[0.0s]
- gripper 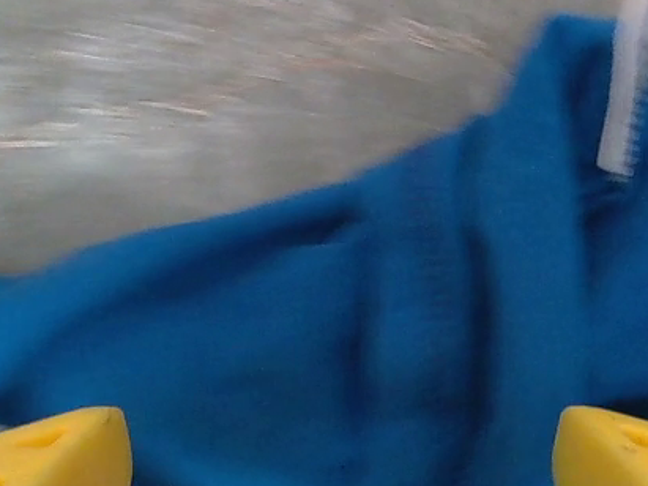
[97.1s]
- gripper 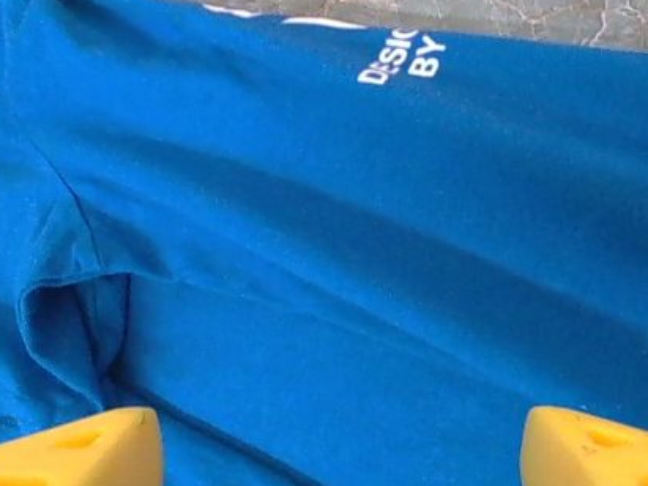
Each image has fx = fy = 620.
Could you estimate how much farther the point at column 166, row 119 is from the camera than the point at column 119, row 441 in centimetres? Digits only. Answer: 11.6
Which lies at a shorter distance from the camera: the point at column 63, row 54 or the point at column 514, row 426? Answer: point at column 514, row 426
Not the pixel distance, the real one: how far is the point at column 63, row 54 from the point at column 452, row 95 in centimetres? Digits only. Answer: 14.1
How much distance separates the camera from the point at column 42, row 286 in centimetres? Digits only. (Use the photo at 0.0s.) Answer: 11.8
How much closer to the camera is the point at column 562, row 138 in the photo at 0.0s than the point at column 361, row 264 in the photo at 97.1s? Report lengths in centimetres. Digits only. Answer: 5.2
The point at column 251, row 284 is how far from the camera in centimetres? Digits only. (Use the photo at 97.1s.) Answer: 19.1
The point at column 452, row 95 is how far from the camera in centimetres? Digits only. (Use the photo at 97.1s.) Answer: 15.4
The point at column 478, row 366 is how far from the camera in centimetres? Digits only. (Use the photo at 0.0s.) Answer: 11.0
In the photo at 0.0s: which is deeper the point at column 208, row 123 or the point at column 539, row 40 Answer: point at column 208, row 123
